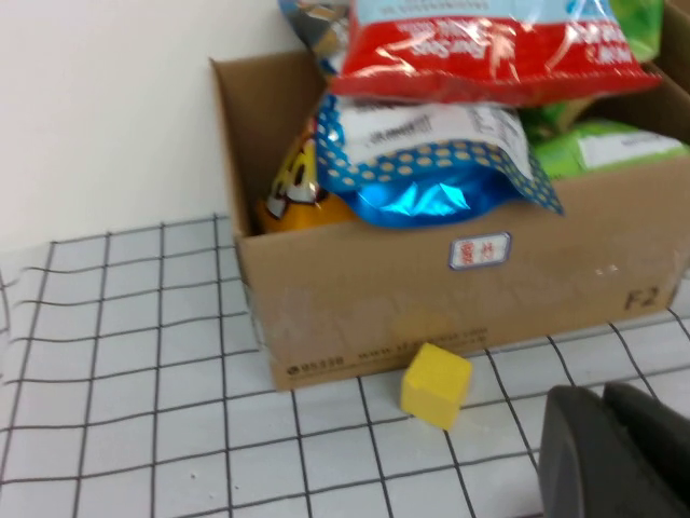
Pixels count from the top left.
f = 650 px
Which would the camera see as farther away: point (569,437) or point (465,379)? Reply in plain English. Answer: My answer is point (465,379).
Quick one: depth of the yellow block @ (437,384)? Reply in plain English. Answer: It's roughly 16.7in from the lens.
For this photo, is point (471,158) or point (620,242) closer to the camera? Reply in plain English. Answer: Point (471,158) is closest.
